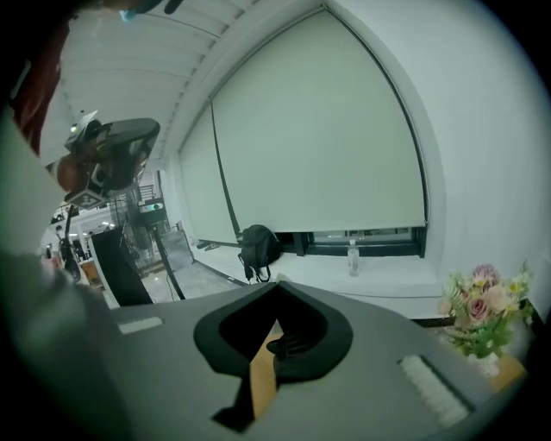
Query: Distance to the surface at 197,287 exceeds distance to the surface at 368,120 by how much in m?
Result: about 1.2 meters
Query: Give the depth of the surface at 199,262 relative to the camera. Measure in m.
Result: about 2.4 meters
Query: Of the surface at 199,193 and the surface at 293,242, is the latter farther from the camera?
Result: nope
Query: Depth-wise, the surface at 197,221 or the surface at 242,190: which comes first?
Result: the surface at 242,190
